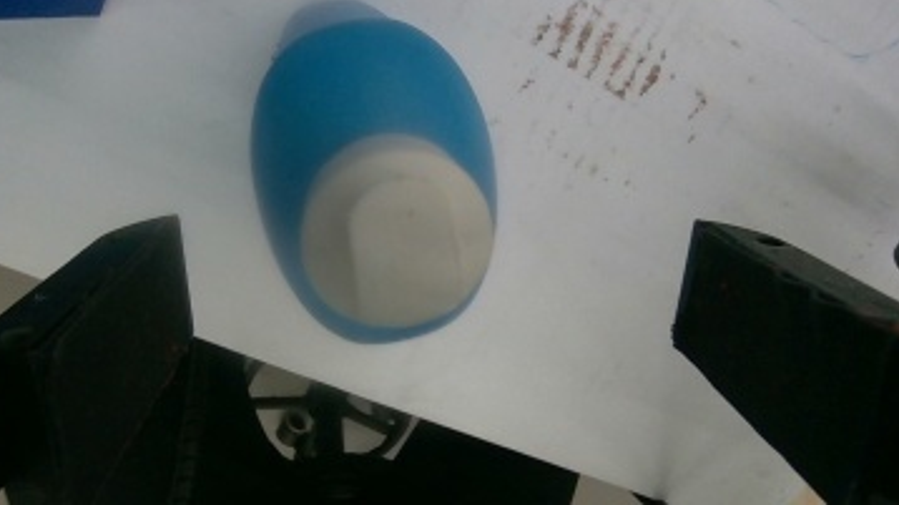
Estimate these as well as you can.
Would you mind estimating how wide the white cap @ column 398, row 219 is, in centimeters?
Maybe 3.1 cm.
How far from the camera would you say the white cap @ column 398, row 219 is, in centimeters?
It's roughly 7.9 cm from the lens.
